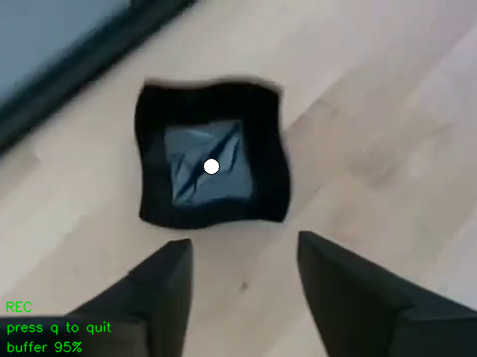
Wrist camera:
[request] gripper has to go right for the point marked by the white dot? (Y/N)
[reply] N
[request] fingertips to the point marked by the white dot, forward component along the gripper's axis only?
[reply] ~4.8 inches
